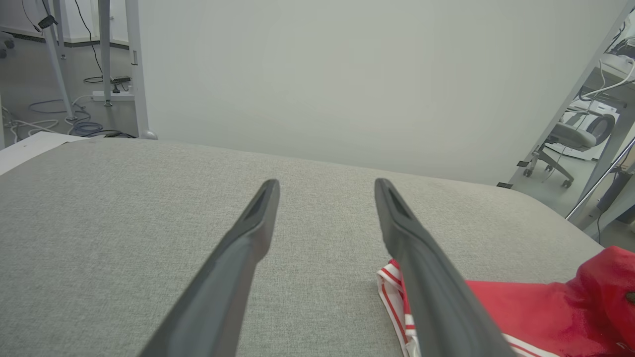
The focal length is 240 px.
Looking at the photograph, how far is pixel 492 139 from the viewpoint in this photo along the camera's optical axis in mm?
754

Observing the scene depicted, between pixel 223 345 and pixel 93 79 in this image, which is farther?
pixel 93 79

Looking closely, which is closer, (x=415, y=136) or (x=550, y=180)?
(x=415, y=136)

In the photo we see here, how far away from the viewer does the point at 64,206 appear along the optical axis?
26.4 centimetres

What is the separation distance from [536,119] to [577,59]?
185 millimetres

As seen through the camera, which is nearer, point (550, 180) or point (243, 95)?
point (243, 95)

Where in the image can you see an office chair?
[571, 139]

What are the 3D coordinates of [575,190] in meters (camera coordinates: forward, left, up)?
(1.988, -2.232, -0.178)

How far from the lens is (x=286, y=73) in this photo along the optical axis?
0.627m

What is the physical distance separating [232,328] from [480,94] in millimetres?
827

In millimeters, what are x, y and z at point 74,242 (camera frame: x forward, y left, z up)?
(228, 239, -72)

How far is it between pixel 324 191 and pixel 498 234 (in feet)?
0.993

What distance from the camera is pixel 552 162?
218.6 centimetres

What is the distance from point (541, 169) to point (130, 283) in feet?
10.353

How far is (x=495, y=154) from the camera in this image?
0.783 metres

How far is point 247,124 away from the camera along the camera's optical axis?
0.693 m

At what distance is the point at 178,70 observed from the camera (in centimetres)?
61.0

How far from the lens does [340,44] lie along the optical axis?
1.962 feet
